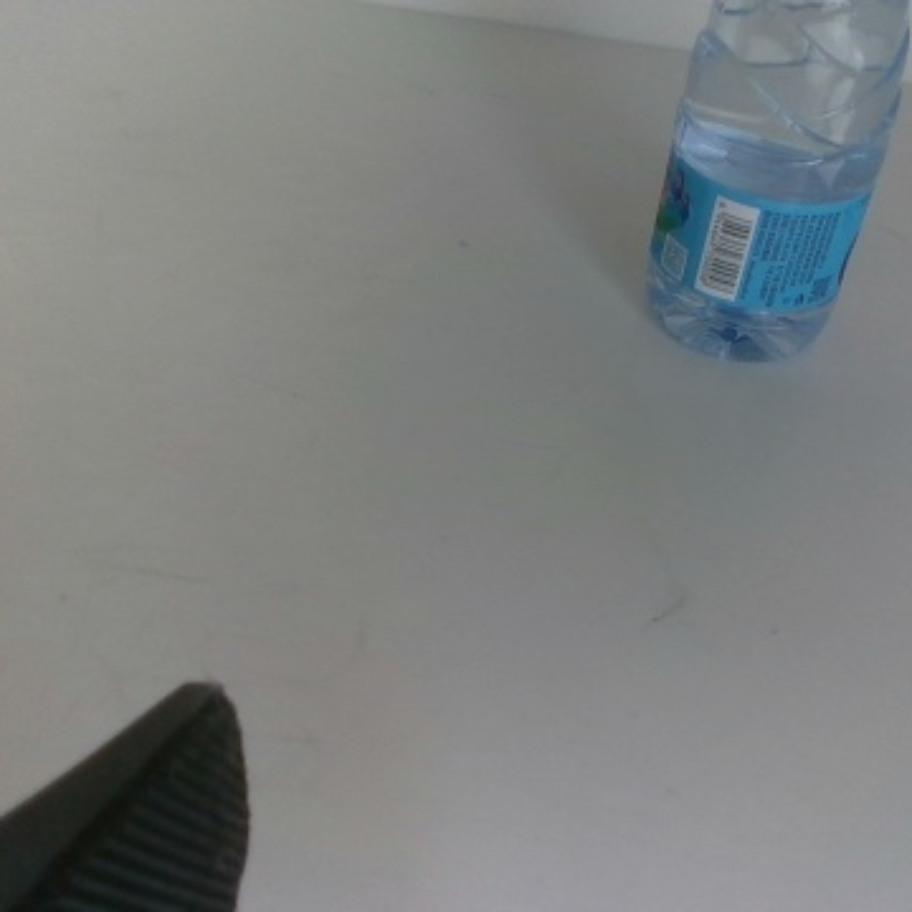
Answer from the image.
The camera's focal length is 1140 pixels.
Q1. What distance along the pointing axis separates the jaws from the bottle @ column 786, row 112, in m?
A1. about 0.248 m

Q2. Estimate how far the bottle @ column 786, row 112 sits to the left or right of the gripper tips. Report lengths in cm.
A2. right: 6.5 cm

